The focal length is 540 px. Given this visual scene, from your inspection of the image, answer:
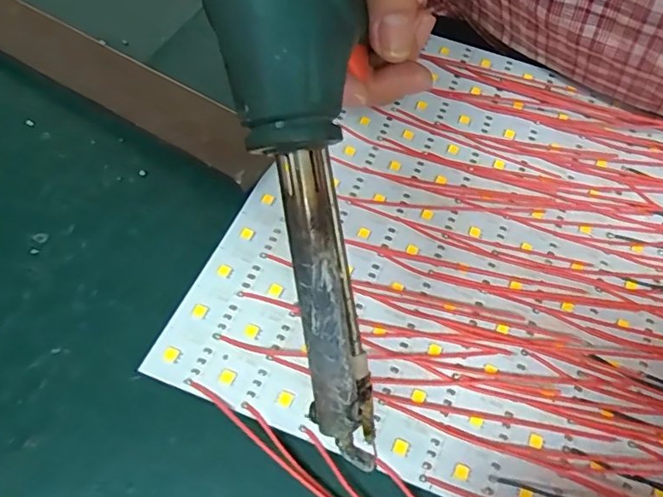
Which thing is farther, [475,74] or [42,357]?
[475,74]

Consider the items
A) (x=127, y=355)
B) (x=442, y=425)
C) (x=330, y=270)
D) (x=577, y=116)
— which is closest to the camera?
(x=330, y=270)

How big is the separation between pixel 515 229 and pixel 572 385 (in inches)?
2.81

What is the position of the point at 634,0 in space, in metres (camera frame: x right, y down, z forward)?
(0.116, -0.095, 0.184)

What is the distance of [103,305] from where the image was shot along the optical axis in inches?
9.58

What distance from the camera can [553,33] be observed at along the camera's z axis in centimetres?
22.4

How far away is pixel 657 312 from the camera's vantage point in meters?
0.22

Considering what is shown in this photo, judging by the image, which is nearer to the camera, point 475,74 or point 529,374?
point 529,374

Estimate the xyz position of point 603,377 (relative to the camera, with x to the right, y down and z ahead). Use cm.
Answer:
(11.1, 5.3, 20.9)

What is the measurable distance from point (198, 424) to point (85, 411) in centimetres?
4.2

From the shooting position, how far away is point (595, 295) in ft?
0.74

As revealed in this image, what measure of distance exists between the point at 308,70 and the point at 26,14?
0.22m

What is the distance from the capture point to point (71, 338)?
239mm

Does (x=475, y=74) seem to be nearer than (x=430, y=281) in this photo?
No

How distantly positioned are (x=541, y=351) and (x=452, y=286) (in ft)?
0.15

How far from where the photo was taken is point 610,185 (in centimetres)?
24.3

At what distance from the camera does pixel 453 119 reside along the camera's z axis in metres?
0.27

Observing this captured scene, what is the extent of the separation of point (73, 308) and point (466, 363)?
162mm

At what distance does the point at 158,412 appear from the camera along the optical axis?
0.733 ft

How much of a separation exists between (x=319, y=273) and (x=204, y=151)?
12.5 cm

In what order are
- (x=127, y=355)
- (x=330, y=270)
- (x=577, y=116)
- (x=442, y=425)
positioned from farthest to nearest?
(x=577, y=116) > (x=127, y=355) > (x=442, y=425) > (x=330, y=270)

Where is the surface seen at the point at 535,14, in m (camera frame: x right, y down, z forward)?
(0.091, -0.105, 0.222)

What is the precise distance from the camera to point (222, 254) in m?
0.25
